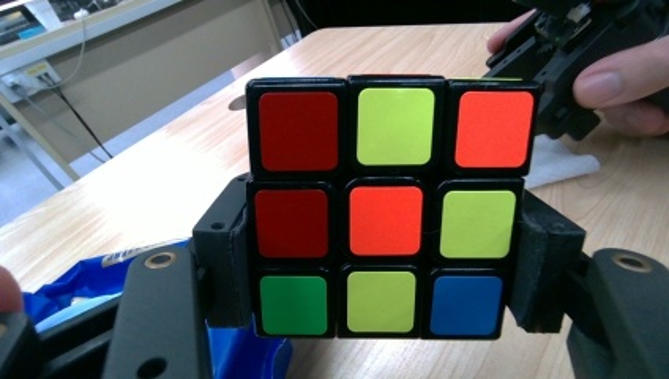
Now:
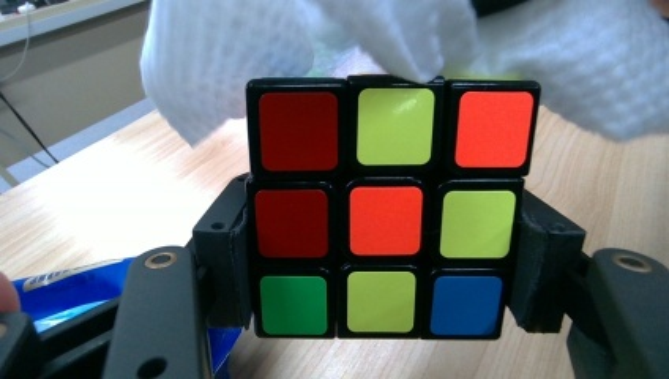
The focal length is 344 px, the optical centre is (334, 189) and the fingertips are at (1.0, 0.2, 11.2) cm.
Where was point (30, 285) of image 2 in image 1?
[108, 261]
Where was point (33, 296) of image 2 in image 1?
[110, 271]
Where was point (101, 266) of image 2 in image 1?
[165, 245]
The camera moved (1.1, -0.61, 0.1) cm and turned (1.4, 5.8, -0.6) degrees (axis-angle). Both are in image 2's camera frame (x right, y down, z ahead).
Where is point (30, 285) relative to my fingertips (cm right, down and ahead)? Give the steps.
In image 1: (108, 261)
Lens distortion: small
Without the rotation = (108, 261) rotated by (-1.4, -5.8, 0.6) degrees = (52, 273)
Parallax in x = 52 - 30 = 22 px
Pixels from centre = 52 - 334 = -282 px
Depth = (focal length * move right - pixels from centre * move ahead) / parallax = (344 * 1.1 - (-282) * 0.1) / 22 = (378.4 - (-28.2)) / 22 = 406.6 / 22 = 18.5 cm
Right of the camera: about -16.5 cm
Down from the camera: about 5.2 cm
Offset = (right, down, depth) - fingertips = (-16.5, 5.2, 18.5) - (1.0, 0.2, 11.2) = (-17.5, 5.0, 7.3) cm
Between the fingers? no
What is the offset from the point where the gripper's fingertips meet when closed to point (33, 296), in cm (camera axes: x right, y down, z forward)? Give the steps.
In image 1: (110, 271)
Lens distortion: small
Without the rotation = (110, 271) rotated by (-1.4, -5.8, 0.6) degrees = (54, 284)
Parallax in x = 54 - 33 = 21 px
Pixels from centre = 54 - 334 = -280 px
Depth = (focal length * move right - pixels from centre * move ahead) / parallax = (344 * 1.1 - (-280) * 0.1) / 21 = (378.4 - (-28)) / 21 = 406.4 / 21 = 19.4 cm
Right of the camera = (x - centre x) * depth / focal length = (33 - 334) * 19.4 / 344 = -17.0 cm
Down from the camera = (y - centre y) * depth / focal length = (296 - 189) * 19.4 / 344 = 6.0 cm
Offset = (right, down, depth) - fingertips = (-17.0, 6.0, 19.4) - (1.0, 0.2, 11.2) = (-18.0, 5.8, 8.2) cm
Between the fingers? no
